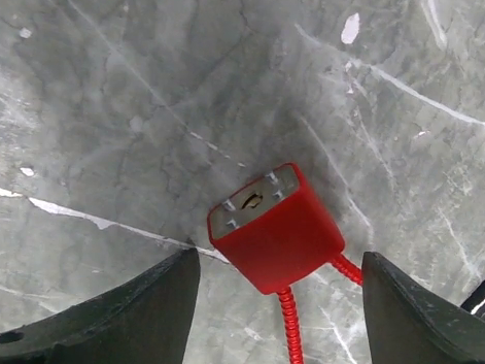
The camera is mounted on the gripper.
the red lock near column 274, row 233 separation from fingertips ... 1.9cm.
